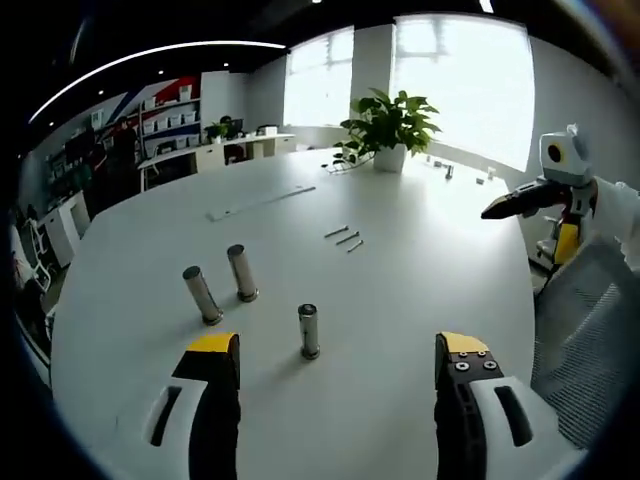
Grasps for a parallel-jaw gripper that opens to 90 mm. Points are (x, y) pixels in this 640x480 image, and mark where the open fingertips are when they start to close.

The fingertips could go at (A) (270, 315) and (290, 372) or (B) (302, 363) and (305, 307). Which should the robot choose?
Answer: B

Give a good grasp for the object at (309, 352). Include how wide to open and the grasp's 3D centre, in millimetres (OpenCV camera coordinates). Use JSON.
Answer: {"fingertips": [[286, 335], [331, 331]], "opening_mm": 37, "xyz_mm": [-19, 72, 159]}

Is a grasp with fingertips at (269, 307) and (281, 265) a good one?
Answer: No

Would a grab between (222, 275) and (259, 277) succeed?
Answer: Yes

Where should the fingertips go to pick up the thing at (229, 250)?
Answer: [[223, 277], [259, 268]]

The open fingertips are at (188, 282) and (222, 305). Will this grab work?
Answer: Yes

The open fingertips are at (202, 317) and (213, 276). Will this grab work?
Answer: Yes

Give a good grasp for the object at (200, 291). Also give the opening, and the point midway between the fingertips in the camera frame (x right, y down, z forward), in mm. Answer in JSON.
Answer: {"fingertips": [[184, 304], [219, 287]], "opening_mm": 42, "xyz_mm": [-130, 52, 178]}

